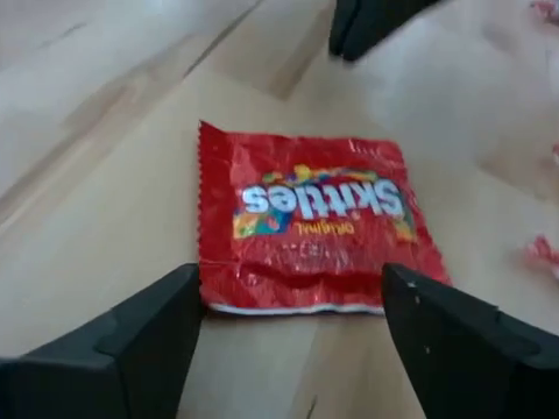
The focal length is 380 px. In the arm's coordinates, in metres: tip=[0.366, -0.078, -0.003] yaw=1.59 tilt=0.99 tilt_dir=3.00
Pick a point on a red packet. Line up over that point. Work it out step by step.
Red packet: at (310, 217)
Going straight down, the gripper lands at: (293, 278)
Gap right in the image ≈ 0.005 m
Gap up in the image ≈ 0.021 m
Image right, in the arm's axes = (cos(yaw), sin(yaw)) = (cos(1.59), sin(1.59)) = (-0.019, 1.000)
Image up, in the arm's axes = (-sin(yaw), cos(yaw)) = (-1.000, -0.019)
Move = gap right × image right + gap up × image up = 0.005 × (-0.019, 1.000) + 0.021 × (-1.000, -0.019) = (-0.021, 0.005) m
Goal = tip + move = (0.366, -0.078) + (-0.021, 0.005) = (0.345, -0.073) m
Length of the move = √((-0.021)² + 0.005²) = 0.022 m
Lined up before moving (within 0.02 m)? 0.022 ≥ 0.02, so no
